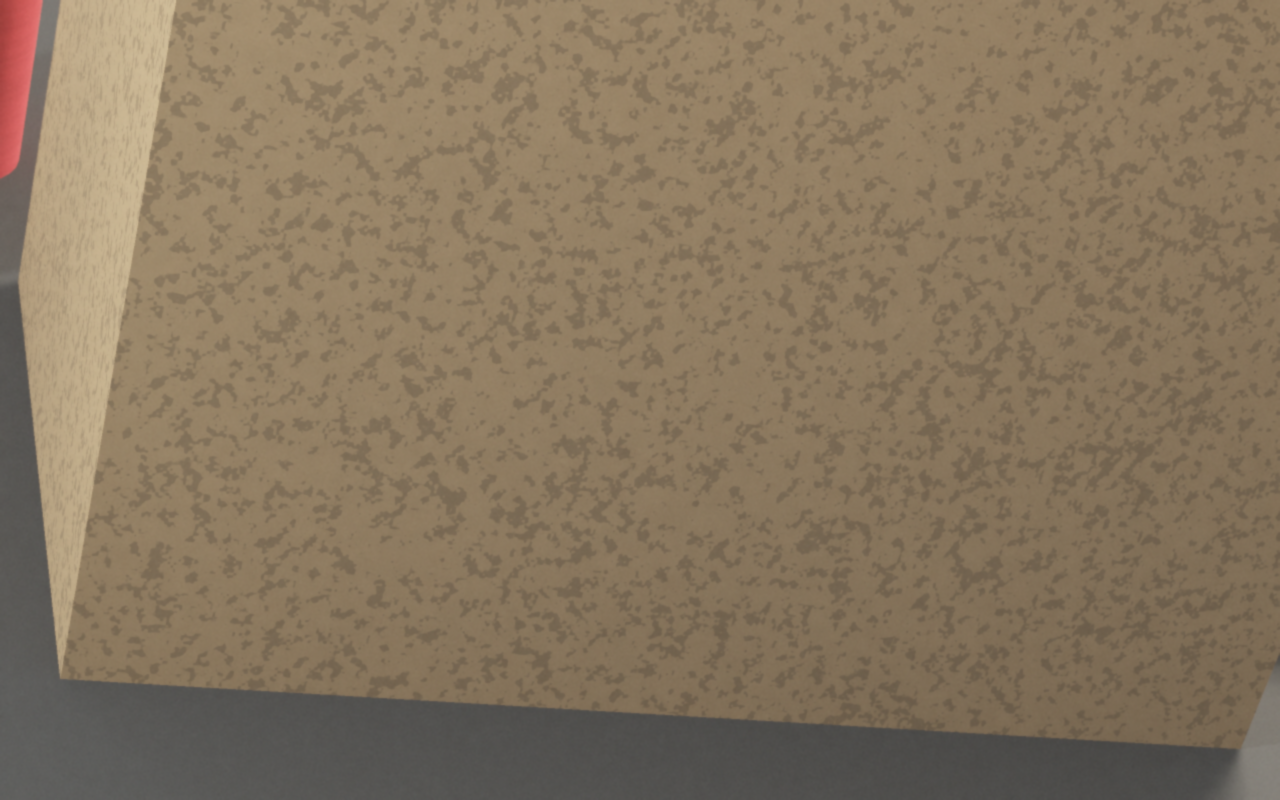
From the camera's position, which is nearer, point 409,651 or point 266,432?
point 266,432

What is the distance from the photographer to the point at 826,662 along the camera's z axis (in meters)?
0.635

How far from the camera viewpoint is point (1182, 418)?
2.055ft

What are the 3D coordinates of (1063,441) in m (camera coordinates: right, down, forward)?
(0.099, 0.010, 0.621)

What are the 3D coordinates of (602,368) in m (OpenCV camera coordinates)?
(-0.008, -0.007, 0.581)

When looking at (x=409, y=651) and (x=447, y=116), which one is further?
(x=409, y=651)

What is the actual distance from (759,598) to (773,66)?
13.4 cm

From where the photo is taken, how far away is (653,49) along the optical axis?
0.547 m

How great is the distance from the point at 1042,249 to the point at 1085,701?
13.0cm

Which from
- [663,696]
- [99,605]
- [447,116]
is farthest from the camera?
[663,696]

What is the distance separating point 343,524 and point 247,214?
79 mm

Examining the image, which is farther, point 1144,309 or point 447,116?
point 1144,309

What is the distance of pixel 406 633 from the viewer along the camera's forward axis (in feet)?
1.973

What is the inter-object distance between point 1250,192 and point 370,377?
203 millimetres

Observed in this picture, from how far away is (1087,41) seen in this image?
1.874 feet

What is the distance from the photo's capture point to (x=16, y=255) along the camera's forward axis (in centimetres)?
76.8

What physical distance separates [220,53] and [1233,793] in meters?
0.316

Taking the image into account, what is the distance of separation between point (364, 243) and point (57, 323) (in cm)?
13.4

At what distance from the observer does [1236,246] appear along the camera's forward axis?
1.990ft

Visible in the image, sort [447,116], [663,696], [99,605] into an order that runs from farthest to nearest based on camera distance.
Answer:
[663,696], [99,605], [447,116]

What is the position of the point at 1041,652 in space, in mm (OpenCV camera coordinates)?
(98, 62, 650)

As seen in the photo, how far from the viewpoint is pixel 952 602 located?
0.636 meters

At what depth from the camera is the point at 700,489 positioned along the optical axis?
602mm
